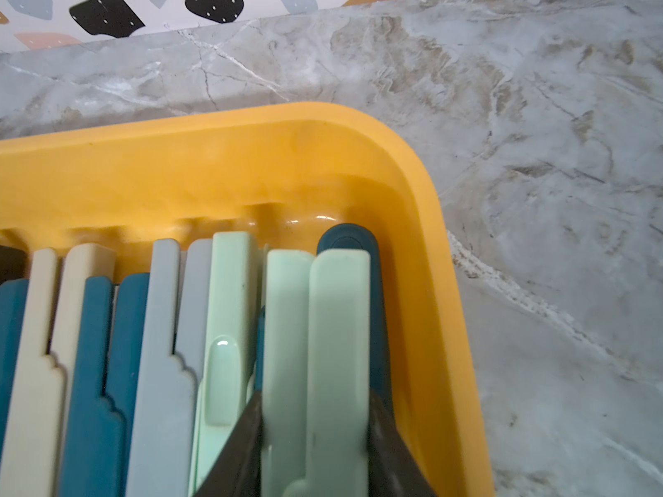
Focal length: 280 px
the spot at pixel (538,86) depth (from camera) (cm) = 18.8
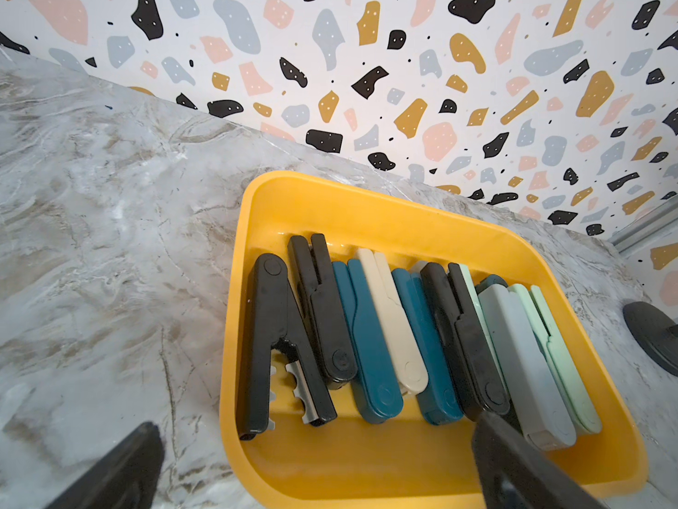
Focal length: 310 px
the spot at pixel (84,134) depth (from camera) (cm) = 29.9
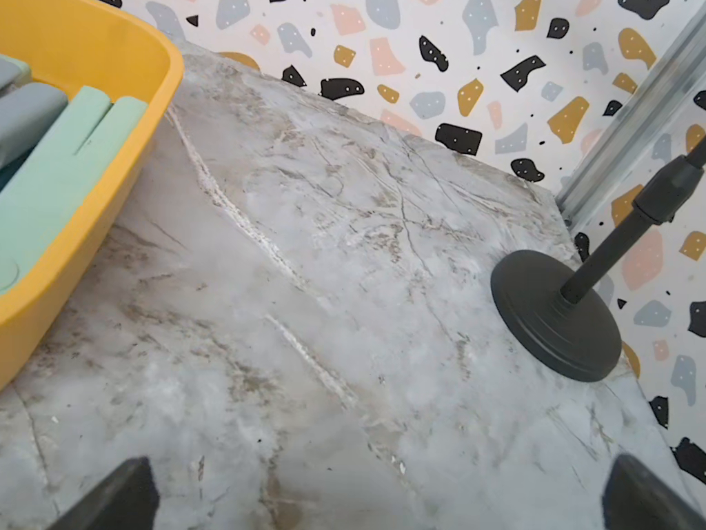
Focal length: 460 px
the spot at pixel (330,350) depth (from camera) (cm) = 27.8
